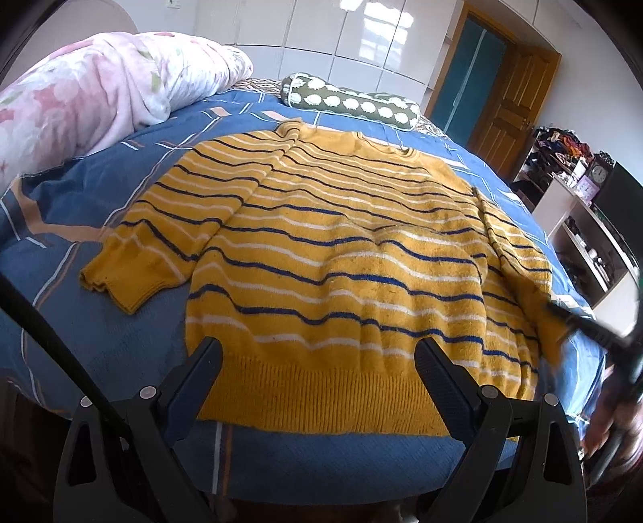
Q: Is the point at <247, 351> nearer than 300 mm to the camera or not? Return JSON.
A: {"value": true}
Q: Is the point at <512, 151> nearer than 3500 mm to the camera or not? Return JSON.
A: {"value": true}
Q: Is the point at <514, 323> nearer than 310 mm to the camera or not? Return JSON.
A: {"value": true}
